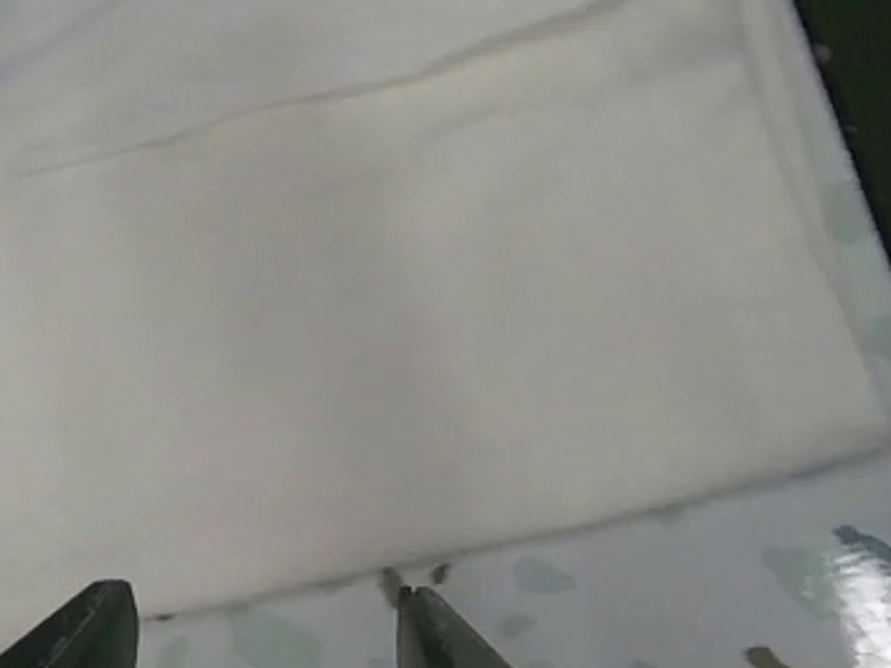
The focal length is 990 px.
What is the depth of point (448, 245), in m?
0.246
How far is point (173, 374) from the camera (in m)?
0.265
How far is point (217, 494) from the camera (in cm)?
26.1
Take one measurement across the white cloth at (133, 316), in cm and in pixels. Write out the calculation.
True size ≈ 12.4 cm
Edges: (103, 159), (190, 605)
Size in pixels = √((190 - 103)² + (605 - 159)²) = 454 px
